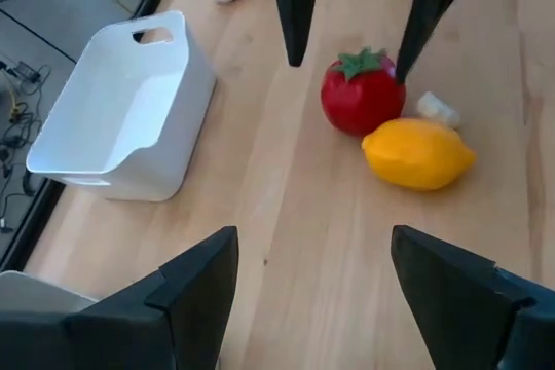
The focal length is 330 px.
1. how long is the yellow lemon
7.6 centimeters.
2. Edge to edge, how wide is the yellow lemon?
5.1 centimeters.
3. The white basket located at column 112, row 147 or the yellow lemon, which one's closer?
The yellow lemon.
4. Quick one: depth of the red fruit?
25.3 centimeters.
5. Compute the norm of the vector from the red fruit located at column 364, row 97 to the white basket located at column 112, row 147.
32.1 centimeters.
